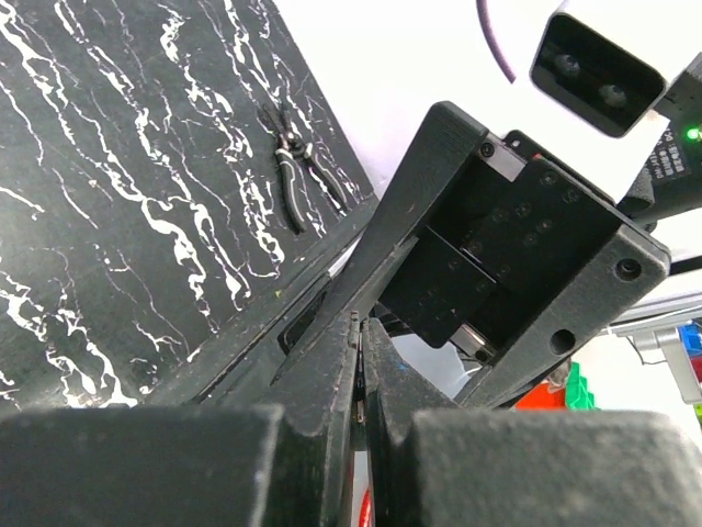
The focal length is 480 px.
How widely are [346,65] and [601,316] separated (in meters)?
0.644

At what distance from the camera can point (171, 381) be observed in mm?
395

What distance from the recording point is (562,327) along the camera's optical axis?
0.526ft

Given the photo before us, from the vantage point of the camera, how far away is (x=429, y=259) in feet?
0.624

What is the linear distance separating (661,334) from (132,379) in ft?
2.298

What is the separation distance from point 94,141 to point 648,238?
0.408 metres

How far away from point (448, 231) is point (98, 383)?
0.955ft

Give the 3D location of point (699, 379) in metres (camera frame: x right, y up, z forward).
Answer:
(0.552, -0.183, 0.722)

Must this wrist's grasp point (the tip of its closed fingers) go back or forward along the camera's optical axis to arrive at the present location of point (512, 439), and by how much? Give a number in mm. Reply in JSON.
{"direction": "back", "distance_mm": 117}

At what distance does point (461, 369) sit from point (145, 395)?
0.573m

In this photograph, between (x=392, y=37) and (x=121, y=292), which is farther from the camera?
(x=392, y=37)

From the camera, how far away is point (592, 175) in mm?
173

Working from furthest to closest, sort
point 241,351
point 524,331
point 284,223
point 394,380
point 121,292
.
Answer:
point 284,223 > point 241,351 > point 121,292 > point 524,331 > point 394,380

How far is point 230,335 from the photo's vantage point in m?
0.455

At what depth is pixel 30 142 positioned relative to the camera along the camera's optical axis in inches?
14.17

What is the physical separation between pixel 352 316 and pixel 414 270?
59mm

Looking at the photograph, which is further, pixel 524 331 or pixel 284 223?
pixel 284 223

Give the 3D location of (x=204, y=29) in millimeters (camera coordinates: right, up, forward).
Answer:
(-167, 268, 548)

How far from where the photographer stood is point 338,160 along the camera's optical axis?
0.694 meters

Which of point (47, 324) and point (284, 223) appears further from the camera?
point (284, 223)

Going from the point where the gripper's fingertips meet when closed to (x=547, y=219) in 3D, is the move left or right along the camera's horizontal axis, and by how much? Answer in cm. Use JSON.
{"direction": "right", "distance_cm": 6.9}

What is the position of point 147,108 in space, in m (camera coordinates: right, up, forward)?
(-0.192, 0.147, 0.454)

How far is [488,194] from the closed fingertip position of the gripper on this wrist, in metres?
0.073

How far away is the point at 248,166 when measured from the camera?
539 millimetres

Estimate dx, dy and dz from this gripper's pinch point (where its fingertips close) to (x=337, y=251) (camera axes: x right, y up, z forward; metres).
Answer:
(-0.020, 0.034, 0.480)

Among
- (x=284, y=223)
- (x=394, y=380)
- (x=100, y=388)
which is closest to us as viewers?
(x=394, y=380)

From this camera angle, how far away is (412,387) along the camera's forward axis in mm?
88
